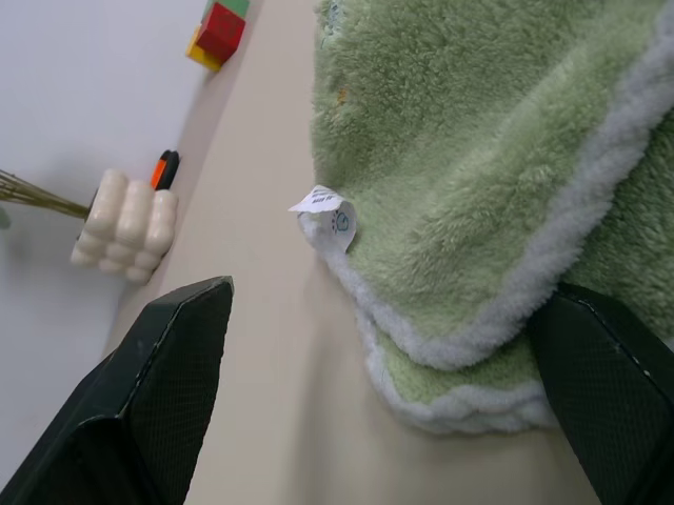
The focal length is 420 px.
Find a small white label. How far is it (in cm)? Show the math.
Pixel: (329, 216)
Opposite edges: (321, 225), (342, 197)
Size in pixels = √((342 − 321)² + (225 − 197)²) = 35 px
Physical size ≈ 1.1 cm
Distance from the camera = focal length × physical size / size in pixels = 420 × 1.1 / 35 = 13.2 cm
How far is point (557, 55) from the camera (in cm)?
7.6
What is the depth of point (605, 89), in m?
0.065
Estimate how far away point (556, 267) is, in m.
0.076
